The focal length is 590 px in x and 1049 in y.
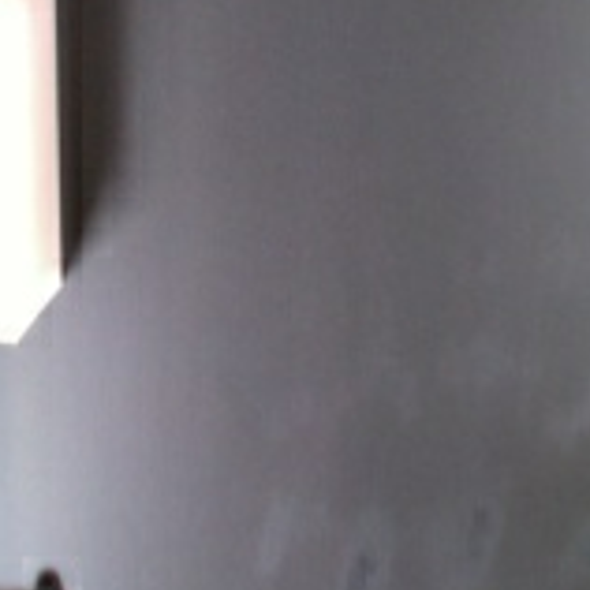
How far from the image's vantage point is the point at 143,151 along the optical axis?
17.5 centimetres

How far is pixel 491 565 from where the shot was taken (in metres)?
0.193

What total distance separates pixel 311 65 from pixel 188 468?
81 mm

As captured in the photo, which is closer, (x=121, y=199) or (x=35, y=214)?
(x=35, y=214)

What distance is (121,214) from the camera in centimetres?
17.8

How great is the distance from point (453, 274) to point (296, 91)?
0.187 feet

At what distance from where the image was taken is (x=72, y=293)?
18.1cm

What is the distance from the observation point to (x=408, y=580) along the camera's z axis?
0.637ft

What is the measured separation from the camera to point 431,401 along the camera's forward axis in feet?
0.606

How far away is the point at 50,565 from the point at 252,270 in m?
0.086

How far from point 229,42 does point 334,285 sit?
0.050m

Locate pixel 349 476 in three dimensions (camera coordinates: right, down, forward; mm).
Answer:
(17, 33, 189)

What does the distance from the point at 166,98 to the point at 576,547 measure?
0.153m

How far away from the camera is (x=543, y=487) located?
18.8 centimetres

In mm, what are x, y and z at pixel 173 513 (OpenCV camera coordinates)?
(-39, 40, 192)

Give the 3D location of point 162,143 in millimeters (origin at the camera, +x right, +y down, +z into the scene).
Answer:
(-38, -25, 174)

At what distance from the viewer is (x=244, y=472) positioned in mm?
189

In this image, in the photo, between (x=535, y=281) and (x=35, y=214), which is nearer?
(x=35, y=214)

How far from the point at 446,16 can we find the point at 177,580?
0.427 feet

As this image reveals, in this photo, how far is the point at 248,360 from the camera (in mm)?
184

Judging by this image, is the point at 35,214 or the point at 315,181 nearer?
the point at 35,214
